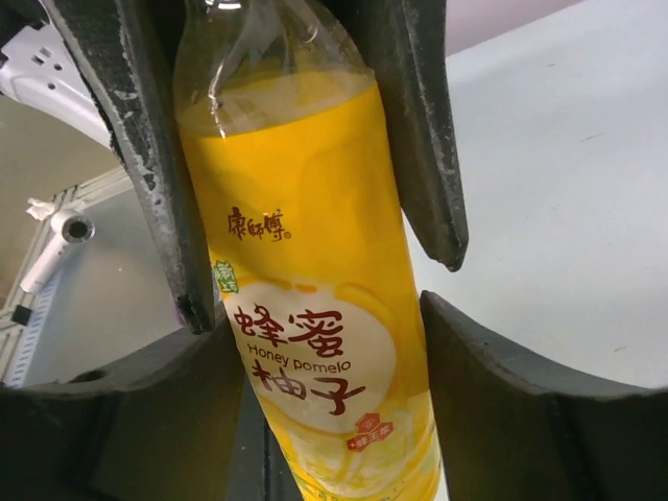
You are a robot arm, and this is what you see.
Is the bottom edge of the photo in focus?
No, the dark shapes there are blurry.
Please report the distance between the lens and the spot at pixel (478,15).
Around 0.621 meters
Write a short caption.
A bottle of honey pomelo drink with a yellow label is held between dark gripper jaws.
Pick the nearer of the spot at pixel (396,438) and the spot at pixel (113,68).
The spot at pixel (113,68)
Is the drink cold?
I can't tell the drink's temperature from a photo.
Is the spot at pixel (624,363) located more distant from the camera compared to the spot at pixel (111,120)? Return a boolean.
True
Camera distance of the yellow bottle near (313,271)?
Around 0.097 meters
